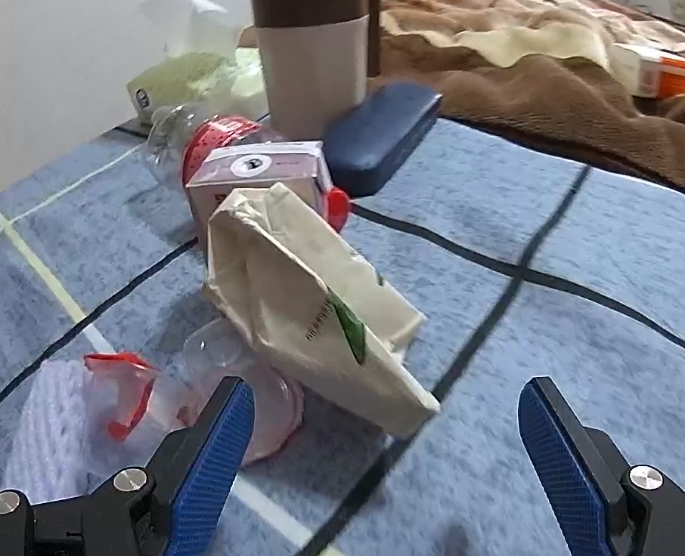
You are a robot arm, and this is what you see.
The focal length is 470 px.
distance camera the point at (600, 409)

around 15.5cm

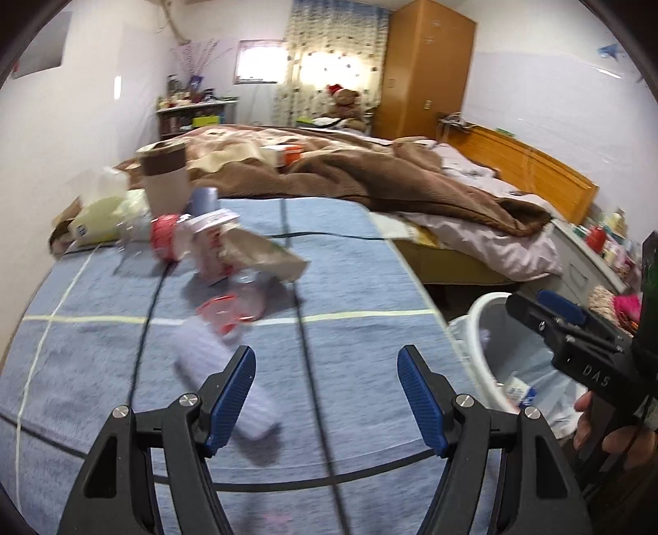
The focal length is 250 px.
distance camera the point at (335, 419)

around 17.7cm

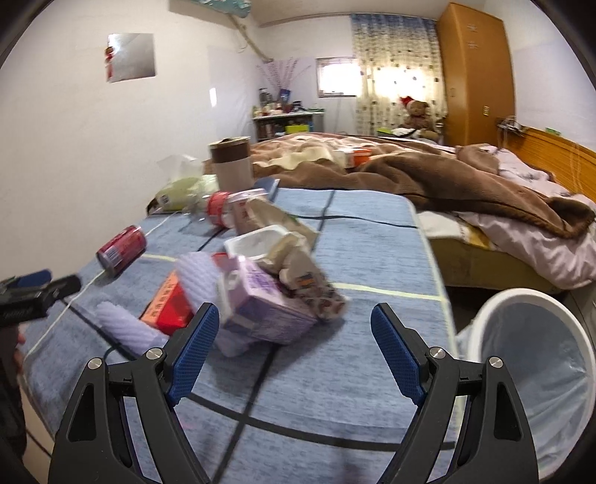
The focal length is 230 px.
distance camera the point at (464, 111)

around 127.1cm

